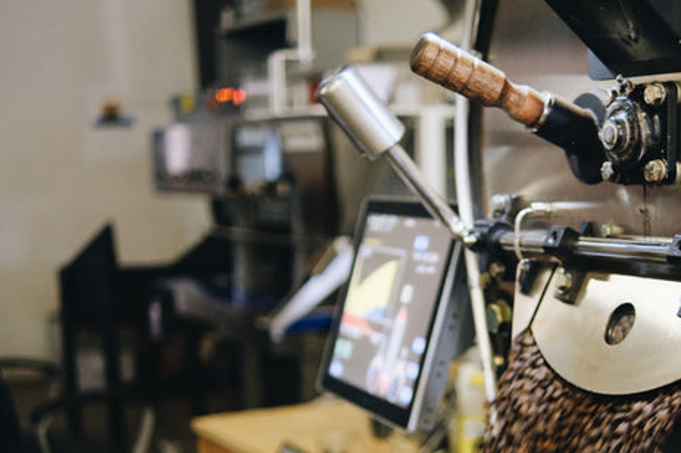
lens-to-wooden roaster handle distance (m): 1.39
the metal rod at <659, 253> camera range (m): 1.35
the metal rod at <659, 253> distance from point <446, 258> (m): 0.42
